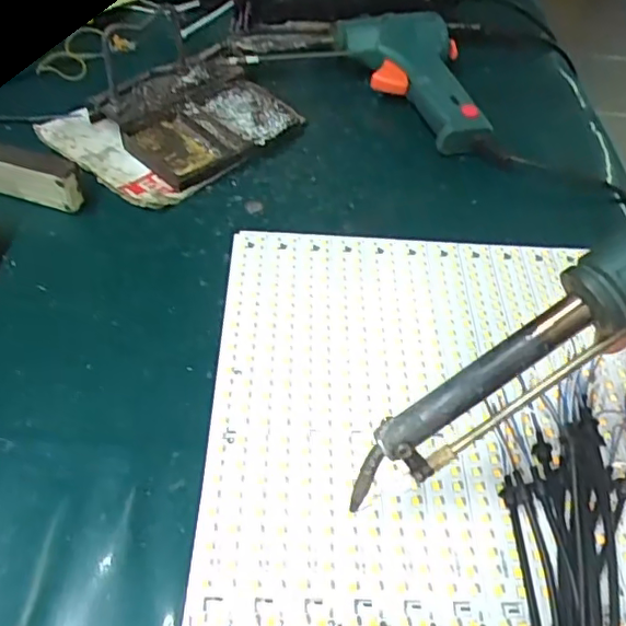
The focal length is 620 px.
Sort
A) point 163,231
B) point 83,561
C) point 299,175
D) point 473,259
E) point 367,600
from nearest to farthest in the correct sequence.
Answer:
point 367,600, point 83,561, point 473,259, point 163,231, point 299,175

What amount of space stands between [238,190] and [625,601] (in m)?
0.307

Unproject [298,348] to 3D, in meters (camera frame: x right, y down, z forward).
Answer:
(-0.007, 0.017, 0.301)

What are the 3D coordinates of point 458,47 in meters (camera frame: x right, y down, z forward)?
(0.121, -0.221, 0.517)

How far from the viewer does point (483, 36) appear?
20.74 inches

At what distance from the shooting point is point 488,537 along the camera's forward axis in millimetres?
244

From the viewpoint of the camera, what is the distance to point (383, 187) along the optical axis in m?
0.425

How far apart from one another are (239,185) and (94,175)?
0.305 feet

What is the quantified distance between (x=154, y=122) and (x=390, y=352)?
241 millimetres

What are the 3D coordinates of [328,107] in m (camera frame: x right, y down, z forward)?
(0.012, -0.153, 0.465)

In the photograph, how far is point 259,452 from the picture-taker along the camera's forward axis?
264mm

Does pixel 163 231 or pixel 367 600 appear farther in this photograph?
pixel 163 231

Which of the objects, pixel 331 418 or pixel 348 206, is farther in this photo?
pixel 348 206

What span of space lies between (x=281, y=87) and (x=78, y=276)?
8.93 inches

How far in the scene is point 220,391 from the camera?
0.282 metres

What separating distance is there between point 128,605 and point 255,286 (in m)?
0.158

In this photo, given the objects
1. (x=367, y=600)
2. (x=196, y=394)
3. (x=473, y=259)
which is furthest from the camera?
(x=473, y=259)

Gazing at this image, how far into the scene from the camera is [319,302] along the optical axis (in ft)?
1.050

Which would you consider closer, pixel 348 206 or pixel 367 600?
pixel 367 600

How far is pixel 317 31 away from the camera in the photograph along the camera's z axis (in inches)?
20.07

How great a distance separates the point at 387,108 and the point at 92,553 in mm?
369

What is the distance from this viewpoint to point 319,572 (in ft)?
0.761

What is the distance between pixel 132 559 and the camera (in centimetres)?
25.2
